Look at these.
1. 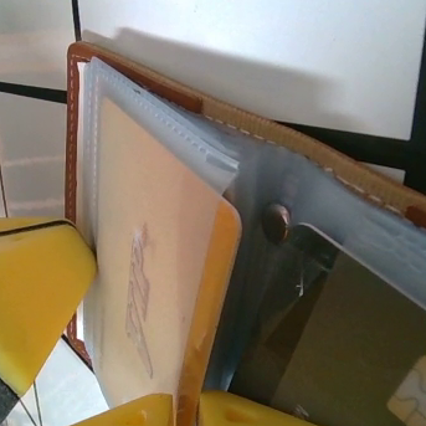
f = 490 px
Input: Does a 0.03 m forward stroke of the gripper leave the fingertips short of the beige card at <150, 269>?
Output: no
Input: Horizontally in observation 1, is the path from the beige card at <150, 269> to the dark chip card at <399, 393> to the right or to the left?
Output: right
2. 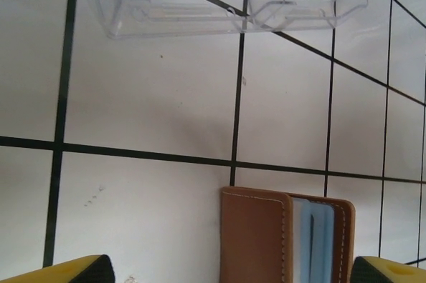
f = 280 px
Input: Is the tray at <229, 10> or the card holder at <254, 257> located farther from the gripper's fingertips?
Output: tray
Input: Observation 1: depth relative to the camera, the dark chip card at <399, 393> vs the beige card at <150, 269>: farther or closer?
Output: closer
